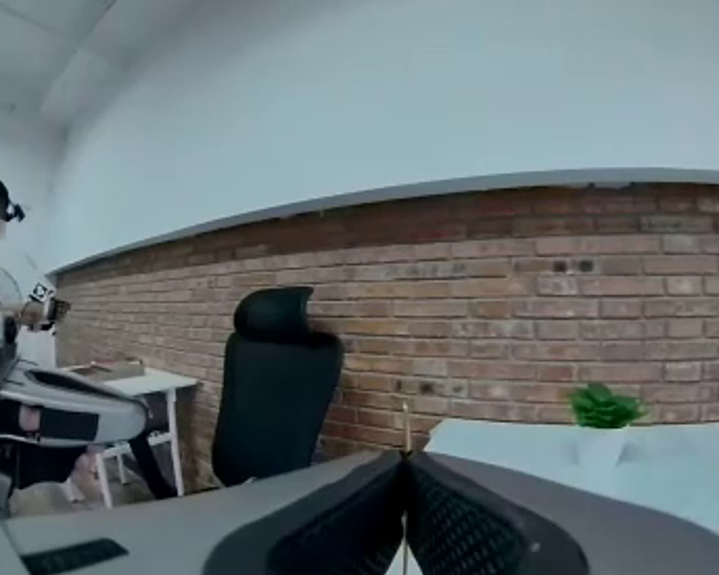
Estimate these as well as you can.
The estimated depth of the spot at pixel (571,88) from the camera is 0.64m.
A straight line from the spot at pixel (567,381) to the spot at pixel (251,141) would be 1.34m long.
Seen from the camera, the spot at pixel (264,446) lies at a depth of 0.88m.
The z-distance from the camera to the spot at pixel (527,373) is 0.76m.
Looking through the camera, the spot at pixel (567,381) is about 0.71m away.
Going straight from the spot at pixel (318,113) to the spot at pixel (283,53) covers 0.44m.
The spot at pixel (283,53) sits 1.15m from the camera.
